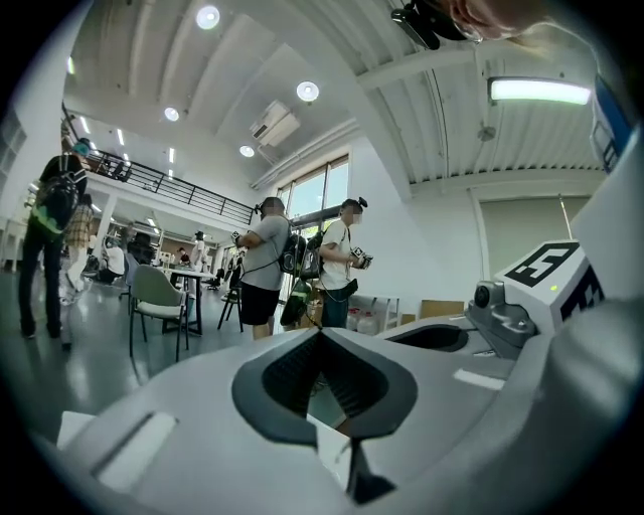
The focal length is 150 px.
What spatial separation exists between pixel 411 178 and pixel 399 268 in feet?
5.125

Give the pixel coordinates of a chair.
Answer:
(159, 297)

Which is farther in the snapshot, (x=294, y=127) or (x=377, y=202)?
(x=294, y=127)

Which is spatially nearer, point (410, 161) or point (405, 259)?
point (410, 161)

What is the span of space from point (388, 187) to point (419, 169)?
77.4 cm

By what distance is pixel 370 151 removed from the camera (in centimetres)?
316.4

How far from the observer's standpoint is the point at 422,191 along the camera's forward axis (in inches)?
88.19

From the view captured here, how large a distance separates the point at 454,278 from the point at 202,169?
7770 mm

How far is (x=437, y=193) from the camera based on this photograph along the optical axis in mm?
2113

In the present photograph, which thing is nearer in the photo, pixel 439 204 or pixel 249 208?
pixel 439 204

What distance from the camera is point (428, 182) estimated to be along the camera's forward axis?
2.178 metres

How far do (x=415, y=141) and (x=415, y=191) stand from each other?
1.006 m

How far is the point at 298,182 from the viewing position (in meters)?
5.309

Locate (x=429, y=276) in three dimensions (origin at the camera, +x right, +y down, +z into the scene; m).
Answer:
(1.655, 0.367, 2.022)

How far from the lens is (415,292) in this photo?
82.82 inches

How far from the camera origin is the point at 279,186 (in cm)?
581.1

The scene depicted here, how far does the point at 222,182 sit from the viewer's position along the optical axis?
5.149 metres

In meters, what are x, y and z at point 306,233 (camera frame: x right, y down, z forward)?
(-0.441, -0.552, 4.466)
